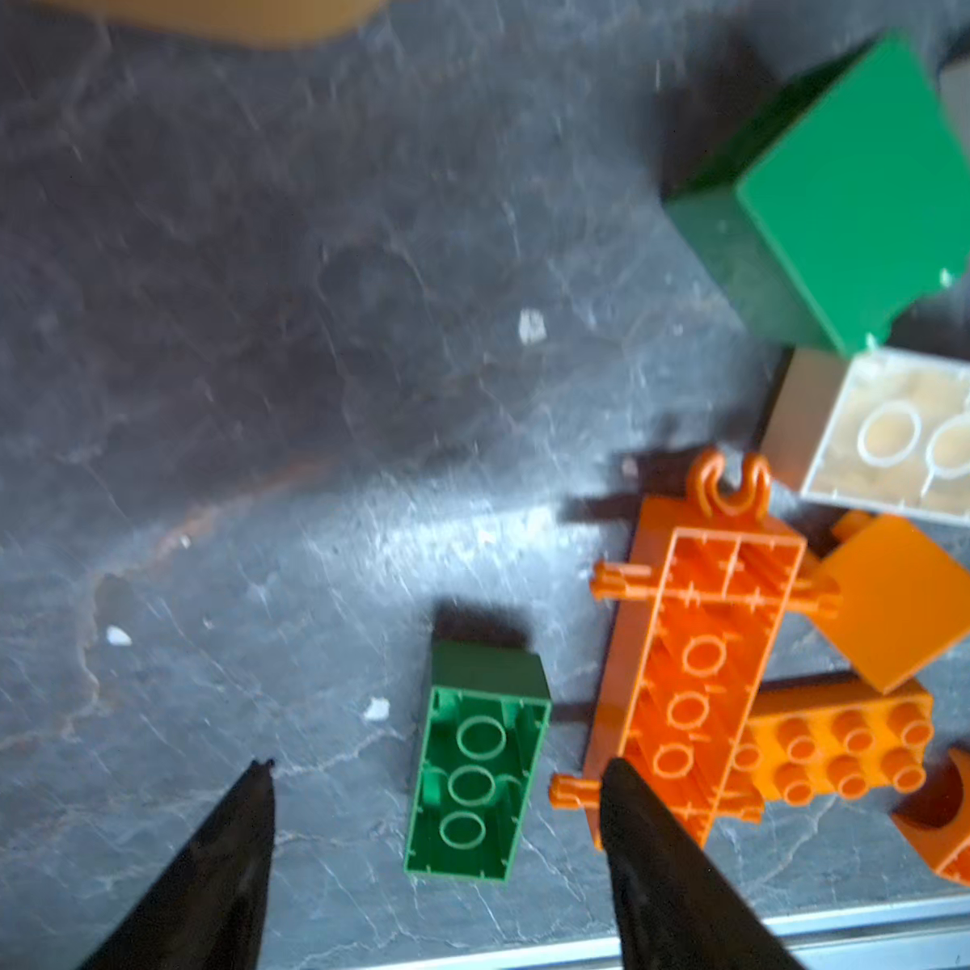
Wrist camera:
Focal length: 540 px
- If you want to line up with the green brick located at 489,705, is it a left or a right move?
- right
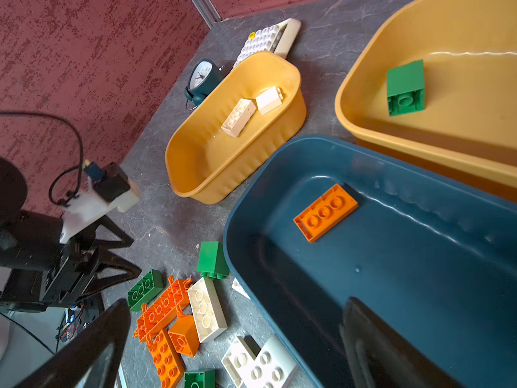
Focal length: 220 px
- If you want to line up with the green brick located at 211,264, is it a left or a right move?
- left
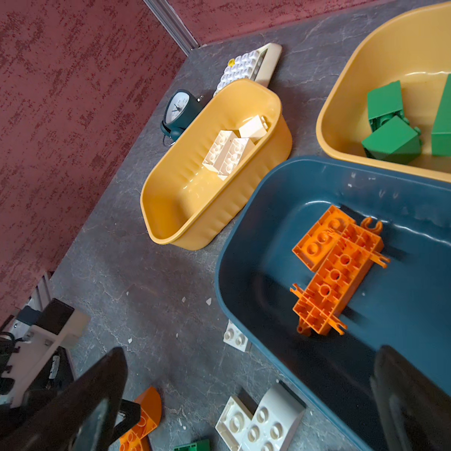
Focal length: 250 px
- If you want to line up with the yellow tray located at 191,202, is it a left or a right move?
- left
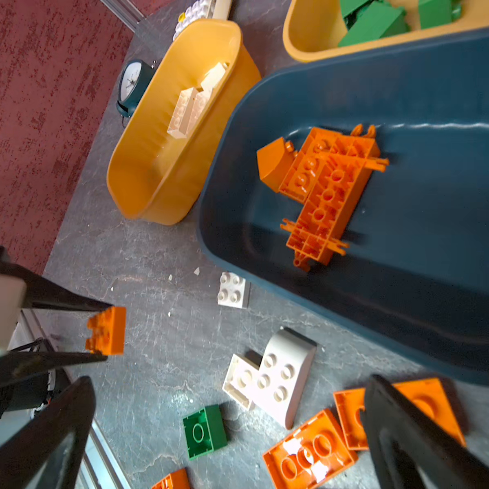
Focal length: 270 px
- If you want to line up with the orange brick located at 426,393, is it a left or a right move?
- right
